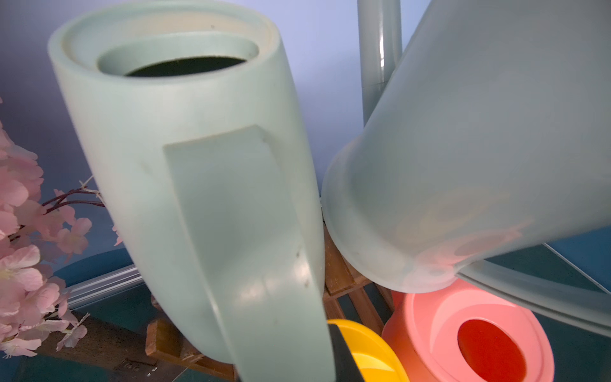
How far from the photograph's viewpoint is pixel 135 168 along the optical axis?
62mm

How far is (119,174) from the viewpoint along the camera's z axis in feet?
0.208

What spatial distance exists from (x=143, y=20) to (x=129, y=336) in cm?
44.6

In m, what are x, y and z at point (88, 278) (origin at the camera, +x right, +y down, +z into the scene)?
(-0.465, 0.155, 0.464)

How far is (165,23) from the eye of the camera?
0.078 meters

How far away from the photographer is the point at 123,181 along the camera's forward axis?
0.064 m

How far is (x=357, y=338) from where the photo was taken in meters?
0.162

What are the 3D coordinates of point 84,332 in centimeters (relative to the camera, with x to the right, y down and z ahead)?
(-26.4, 14.7, 25.9)

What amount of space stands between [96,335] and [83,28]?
0.384 metres

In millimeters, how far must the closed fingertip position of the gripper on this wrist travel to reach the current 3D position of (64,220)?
288

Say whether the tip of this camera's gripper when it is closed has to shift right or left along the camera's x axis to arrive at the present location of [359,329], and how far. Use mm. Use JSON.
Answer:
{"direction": "right", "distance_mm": 45}

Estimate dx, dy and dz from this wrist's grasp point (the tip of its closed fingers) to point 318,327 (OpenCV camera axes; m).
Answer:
(0.004, -0.021, -0.041)

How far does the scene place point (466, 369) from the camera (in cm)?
14.4

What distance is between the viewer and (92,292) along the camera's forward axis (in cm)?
43.0

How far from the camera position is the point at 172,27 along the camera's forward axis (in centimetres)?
7.8

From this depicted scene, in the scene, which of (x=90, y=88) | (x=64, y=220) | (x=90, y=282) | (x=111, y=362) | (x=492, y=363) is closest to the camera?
(x=90, y=88)

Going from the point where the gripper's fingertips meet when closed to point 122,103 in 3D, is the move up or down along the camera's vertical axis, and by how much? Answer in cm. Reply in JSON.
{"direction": "up", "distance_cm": 7.5}

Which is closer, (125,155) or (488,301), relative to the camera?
(125,155)

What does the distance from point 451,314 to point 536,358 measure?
0.054 metres

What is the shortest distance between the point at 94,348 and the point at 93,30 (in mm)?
393

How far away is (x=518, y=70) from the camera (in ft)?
0.179

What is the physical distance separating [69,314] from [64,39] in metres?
0.308

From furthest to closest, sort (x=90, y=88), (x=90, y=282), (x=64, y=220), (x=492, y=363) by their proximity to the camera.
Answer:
(x=90, y=282), (x=64, y=220), (x=492, y=363), (x=90, y=88)

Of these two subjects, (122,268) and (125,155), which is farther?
(122,268)

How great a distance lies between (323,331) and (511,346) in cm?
18.6

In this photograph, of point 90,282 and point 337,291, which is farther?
point 90,282

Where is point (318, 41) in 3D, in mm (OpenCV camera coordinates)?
(23, -223, 318)
